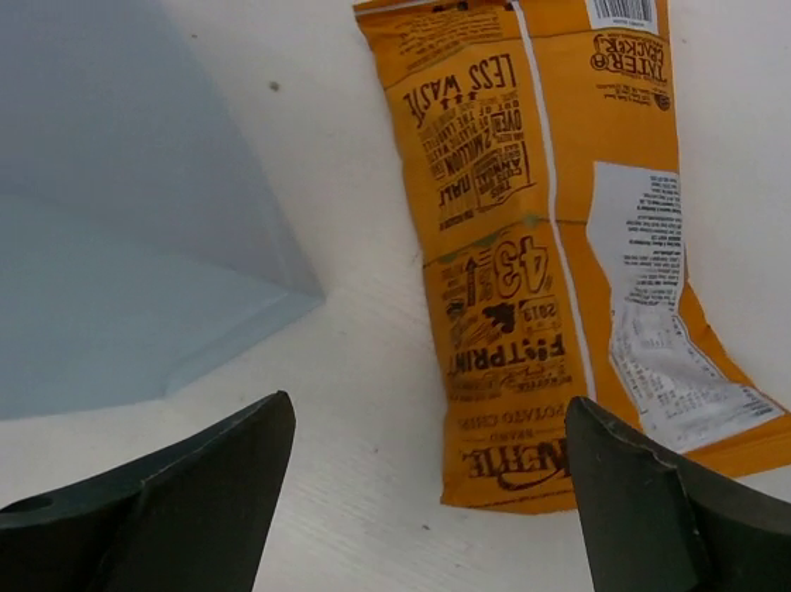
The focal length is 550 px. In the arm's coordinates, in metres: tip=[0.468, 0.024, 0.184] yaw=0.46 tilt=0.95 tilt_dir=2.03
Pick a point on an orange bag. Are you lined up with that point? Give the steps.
Orange bag: pixel (530, 106)
Spot straight below the gripper: (438, 395)
Offset right in the image ≈ 0.043 m
Offset up in the image ≈ 0.139 m
Image right, in the arm's axes = (cos(yaw), sin(yaw)) = (cos(0.46), sin(0.46)) = (0.896, 0.444)
Image up, in the arm's axes = (-sin(yaw), cos(yaw)) = (-0.444, 0.896)
Move = offset right * image right + offset up * image up = 0.043 * (0.896, 0.444) + 0.139 * (-0.444, 0.896) = (-0.023, 0.144) m
New position = tip + move = (0.468, 0.024) + (-0.023, 0.144) = (0.445, 0.168) m
Length of the move = sqrt((-0.023)^2 + 0.144^2) = 0.146 m
Lined up (within 0.02 m)? 0.146 >= 0.02, so no
